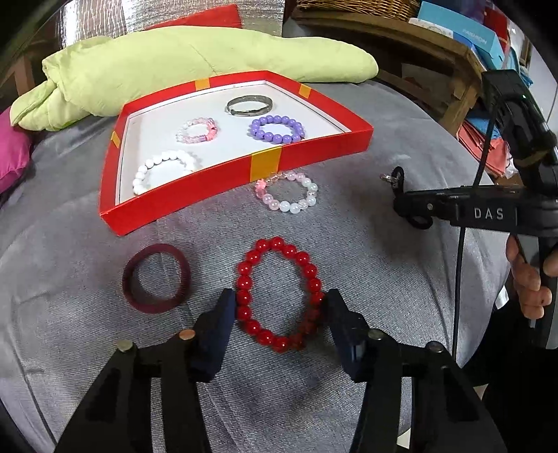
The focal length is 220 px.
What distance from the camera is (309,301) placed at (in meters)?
0.12

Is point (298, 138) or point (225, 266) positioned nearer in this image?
point (225, 266)

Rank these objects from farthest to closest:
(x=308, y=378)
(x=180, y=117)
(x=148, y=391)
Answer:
(x=180, y=117), (x=308, y=378), (x=148, y=391)

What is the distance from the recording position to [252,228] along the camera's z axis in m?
0.15

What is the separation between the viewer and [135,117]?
251 millimetres

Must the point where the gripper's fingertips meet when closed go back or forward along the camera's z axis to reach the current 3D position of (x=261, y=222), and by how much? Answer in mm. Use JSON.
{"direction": "forward", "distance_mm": 20}

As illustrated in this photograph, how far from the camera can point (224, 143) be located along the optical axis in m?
0.20

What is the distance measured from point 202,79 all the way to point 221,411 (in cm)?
42.2

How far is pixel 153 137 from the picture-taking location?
0.21m

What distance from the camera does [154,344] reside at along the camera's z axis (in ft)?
0.33

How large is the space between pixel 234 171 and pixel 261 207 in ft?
0.11

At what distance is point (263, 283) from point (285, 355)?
46 millimetres

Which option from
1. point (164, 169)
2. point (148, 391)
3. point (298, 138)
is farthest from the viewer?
point (298, 138)

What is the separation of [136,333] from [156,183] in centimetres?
12.8

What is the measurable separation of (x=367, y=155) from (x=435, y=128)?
1.081 feet

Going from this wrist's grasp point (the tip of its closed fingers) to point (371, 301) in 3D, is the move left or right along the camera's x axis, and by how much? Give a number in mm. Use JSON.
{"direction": "right", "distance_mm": 60}

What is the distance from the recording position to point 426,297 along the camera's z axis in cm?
12.9

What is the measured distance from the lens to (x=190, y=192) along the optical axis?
14.8 centimetres

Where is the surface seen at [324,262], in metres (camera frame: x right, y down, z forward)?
(0.030, 0.015, 0.138)

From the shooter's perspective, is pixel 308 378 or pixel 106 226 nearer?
pixel 308 378

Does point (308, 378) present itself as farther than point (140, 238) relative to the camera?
No

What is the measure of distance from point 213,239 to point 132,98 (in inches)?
13.30

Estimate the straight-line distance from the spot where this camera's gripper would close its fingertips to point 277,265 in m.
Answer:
0.02

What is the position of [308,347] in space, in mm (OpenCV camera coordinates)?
(17, 62, 110)

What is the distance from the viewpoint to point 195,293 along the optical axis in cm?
12.1

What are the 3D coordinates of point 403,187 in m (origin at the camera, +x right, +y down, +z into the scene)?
(0.127, -0.053, 0.187)

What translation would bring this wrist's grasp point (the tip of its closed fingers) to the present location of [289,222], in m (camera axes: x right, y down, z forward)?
(0.008, -0.047, 0.022)
